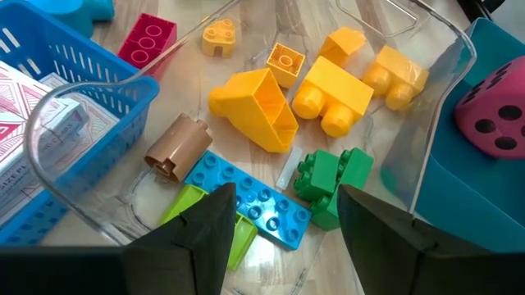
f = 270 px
Input: For the tool to point directly at the flat blue brick at x=247, y=201, does it move up or down in the camera picture? Use a full sentence.
Output: For pointing at the flat blue brick at x=247, y=201, the required shift in the wrist image is down.
Input: What's the along-axis gap between the gripper tips and the flat blue brick at x=247, y=201? Report lengths in inches. Use a full sentence.
Output: The approach-axis offset between the TCP and the flat blue brick at x=247, y=201 is 3 in.
Input: Robot, how far forward along the gripper's axis is the green brick at x=328, y=180 from your fingertips? Report lengths in inches. Use a full sentence.
Output: For the fingertips to be even with the green brick at x=328, y=180, the arm must advance 3 in.
